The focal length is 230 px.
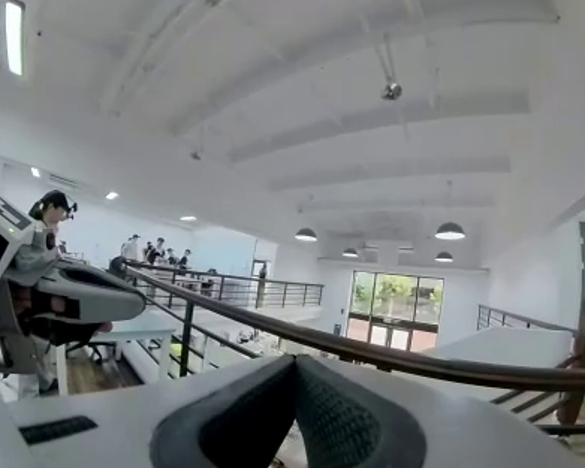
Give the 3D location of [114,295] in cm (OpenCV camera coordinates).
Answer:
(-16.6, 5.5, 17.4)

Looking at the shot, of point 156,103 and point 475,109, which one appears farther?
point 156,103

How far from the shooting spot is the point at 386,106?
309.6cm

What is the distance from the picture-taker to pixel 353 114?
3439 mm

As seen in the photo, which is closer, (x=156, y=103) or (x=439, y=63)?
(x=439, y=63)

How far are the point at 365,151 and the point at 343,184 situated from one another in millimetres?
1324

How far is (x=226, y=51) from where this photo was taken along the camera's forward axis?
2399mm

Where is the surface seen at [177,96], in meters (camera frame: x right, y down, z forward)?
(-1.915, -2.310, 3.236)

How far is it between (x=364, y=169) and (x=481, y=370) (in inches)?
194.40

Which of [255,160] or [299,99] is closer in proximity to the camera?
[299,99]

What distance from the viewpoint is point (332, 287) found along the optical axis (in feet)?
23.041

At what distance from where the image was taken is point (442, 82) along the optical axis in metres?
2.364

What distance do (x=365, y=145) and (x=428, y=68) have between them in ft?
6.536

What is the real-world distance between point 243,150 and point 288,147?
4.195 feet

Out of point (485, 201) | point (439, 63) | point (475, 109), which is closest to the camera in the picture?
point (439, 63)

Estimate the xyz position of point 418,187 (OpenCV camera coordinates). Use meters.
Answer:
(3.017, -1.140, 4.980)

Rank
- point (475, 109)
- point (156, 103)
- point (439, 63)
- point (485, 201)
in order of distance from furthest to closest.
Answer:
point (485, 201) > point (156, 103) > point (475, 109) > point (439, 63)

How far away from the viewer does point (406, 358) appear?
0.734 metres

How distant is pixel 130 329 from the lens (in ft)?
4.089

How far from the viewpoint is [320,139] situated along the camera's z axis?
3.973 metres

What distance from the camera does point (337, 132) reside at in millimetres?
3762

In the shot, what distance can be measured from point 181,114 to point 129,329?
3.912 metres

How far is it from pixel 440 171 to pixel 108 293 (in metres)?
5.149
